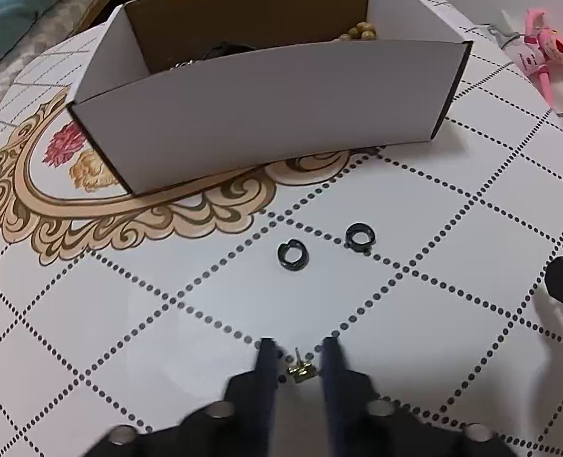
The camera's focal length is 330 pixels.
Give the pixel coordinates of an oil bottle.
I can't find the oil bottle in this picture.
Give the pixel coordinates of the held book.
I'd need a view that shows the held book, and this one doesn't.
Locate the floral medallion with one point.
<46, 200>
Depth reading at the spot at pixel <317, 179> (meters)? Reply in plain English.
The distance between the lens and the spot at pixel <317, 179> is 0.164 m.
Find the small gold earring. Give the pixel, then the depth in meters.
<300, 369>, 0.121 m
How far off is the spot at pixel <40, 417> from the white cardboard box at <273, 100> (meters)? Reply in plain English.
Straight-line distance, the white cardboard box at <273, 100> to the spot at pixel <40, 417>: 0.196 m.
